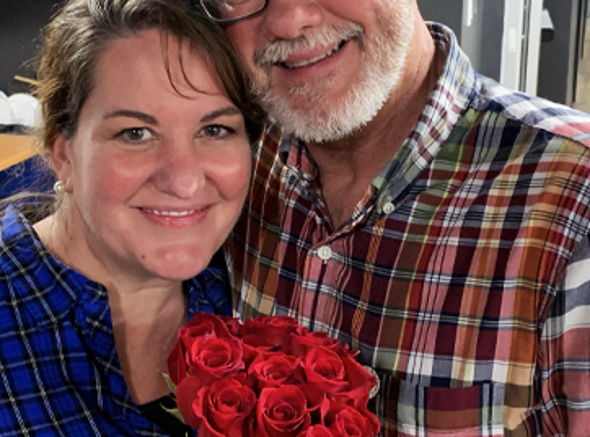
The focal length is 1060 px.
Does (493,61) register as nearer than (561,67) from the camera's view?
Yes

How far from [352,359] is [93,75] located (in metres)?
0.48

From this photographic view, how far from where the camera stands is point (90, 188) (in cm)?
123

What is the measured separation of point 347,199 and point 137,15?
1.24ft

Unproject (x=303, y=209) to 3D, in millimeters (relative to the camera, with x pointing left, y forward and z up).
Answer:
(-12, 1393, 12)

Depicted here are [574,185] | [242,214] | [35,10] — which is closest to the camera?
[574,185]

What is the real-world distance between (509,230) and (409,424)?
0.84 ft

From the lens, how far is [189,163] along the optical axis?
1212mm

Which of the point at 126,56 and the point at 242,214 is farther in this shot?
the point at 242,214

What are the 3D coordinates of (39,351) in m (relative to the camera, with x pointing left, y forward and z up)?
(0.30, 1.22, -0.15)

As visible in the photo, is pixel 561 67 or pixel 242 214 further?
pixel 561 67

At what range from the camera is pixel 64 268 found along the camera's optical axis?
1262 mm

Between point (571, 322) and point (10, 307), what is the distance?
0.64m

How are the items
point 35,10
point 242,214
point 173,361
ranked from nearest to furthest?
point 173,361 → point 242,214 → point 35,10

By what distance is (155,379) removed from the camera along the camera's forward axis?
1328 millimetres

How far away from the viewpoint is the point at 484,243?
48.4 inches

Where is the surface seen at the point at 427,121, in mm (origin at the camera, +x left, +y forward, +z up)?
(-164, 1304, 120)

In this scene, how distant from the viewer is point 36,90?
140 centimetres

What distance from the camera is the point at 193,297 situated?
1.41 m

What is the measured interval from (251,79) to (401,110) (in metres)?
0.23

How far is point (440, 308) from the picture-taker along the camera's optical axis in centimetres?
124

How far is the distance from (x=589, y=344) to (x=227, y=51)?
53 centimetres

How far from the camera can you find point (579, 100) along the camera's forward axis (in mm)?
9969
